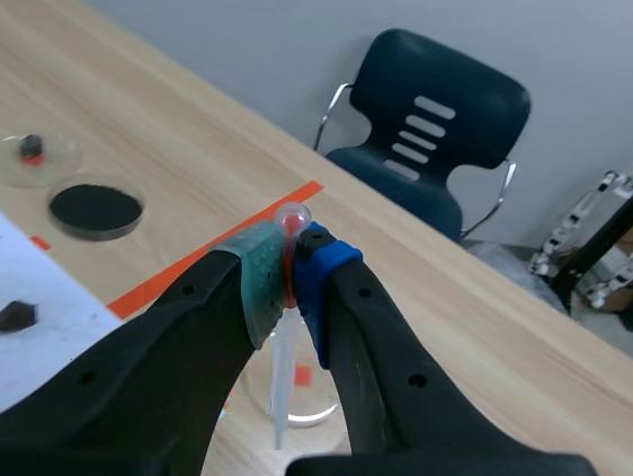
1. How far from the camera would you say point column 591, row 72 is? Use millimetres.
1216mm.
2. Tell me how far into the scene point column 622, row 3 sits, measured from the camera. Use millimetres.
1084mm.
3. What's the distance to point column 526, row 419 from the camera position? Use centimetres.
43.2cm.
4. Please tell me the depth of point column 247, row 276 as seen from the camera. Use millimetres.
105mm.
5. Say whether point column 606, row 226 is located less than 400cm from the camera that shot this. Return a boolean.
True
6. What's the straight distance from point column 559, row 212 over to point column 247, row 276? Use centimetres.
181.9cm.
